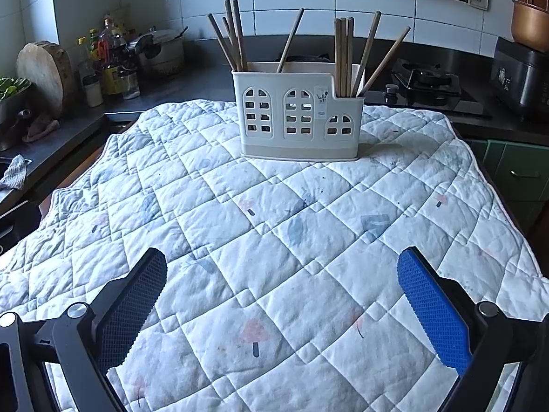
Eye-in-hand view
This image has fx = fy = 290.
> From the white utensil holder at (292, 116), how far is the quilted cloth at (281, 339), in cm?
31.1
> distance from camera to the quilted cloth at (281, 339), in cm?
22.2
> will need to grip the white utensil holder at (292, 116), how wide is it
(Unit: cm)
19.0
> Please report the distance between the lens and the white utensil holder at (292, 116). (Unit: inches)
16.9
